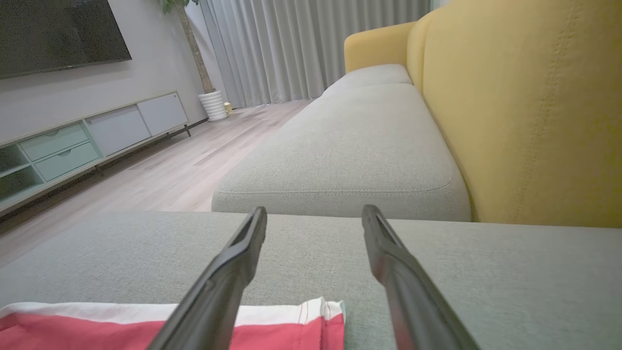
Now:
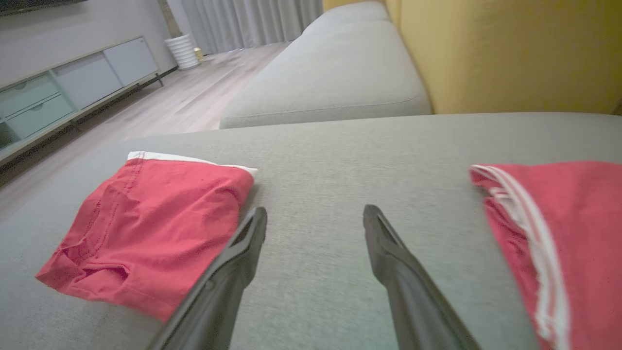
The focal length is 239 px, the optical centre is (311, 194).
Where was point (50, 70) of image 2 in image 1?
[84, 119]
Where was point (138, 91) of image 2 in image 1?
[167, 139]
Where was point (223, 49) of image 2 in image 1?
[251, 104]
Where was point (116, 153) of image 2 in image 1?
[73, 239]
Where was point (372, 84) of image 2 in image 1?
[391, 163]
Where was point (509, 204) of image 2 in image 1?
out of view
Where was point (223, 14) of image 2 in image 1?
[253, 74]
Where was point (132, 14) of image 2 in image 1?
[171, 72]
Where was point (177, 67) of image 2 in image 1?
[206, 119]
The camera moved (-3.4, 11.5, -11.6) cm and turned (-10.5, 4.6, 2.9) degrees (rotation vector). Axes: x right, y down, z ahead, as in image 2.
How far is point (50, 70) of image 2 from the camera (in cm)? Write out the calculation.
Match in image 1: (84, 119)
Lens distortion: too large to triangulate
Depth by eye: about 160.7 cm
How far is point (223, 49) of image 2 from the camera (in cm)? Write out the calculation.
Match in image 1: (251, 104)
Lens distortion: small
Without the rotation = (251, 104) rotated by (10.5, -4.6, -2.9) degrees = (217, 51)
Shift in x = 217 - 223 = -6 px, too small to triangulate
Depth by eye: about 363.4 cm
